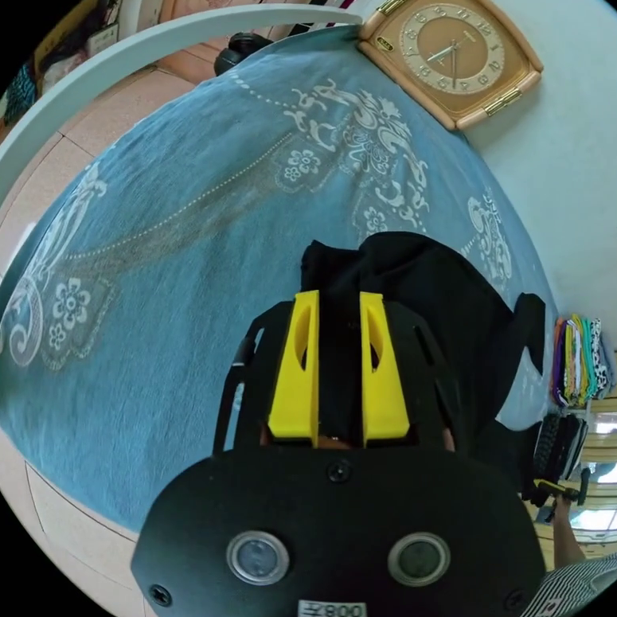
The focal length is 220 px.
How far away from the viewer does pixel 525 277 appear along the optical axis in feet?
2.101

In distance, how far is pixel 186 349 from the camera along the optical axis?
0.206 meters

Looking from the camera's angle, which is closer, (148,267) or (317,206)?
(148,267)

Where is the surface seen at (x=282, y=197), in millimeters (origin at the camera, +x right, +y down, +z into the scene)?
(-37, -141, 267)

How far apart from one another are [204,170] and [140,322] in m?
0.185

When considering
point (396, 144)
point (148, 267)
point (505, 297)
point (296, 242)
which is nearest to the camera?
point (148, 267)

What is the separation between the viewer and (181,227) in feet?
0.707

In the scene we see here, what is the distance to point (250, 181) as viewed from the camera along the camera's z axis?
0.825 feet

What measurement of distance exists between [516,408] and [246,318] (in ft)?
2.958

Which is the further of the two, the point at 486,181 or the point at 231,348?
the point at 486,181

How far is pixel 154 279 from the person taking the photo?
20.0 cm

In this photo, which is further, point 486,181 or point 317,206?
point 486,181

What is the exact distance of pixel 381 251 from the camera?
0.271 meters

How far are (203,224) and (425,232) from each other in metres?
0.382

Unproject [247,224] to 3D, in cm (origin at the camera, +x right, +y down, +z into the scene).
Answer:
(-7.2, -9.6, 24.6)

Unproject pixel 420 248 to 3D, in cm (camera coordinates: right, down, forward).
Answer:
(15.8, -8.5, 28.5)

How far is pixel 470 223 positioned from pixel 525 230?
0.682 metres

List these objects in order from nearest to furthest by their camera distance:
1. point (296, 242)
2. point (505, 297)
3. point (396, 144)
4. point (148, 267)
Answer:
point (148, 267)
point (296, 242)
point (396, 144)
point (505, 297)

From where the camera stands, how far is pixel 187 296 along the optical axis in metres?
0.212

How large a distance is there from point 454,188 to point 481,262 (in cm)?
21.5

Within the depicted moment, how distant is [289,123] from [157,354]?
36.3 cm

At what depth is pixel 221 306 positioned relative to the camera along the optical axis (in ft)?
0.741

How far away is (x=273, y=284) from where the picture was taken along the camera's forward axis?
25.1 cm
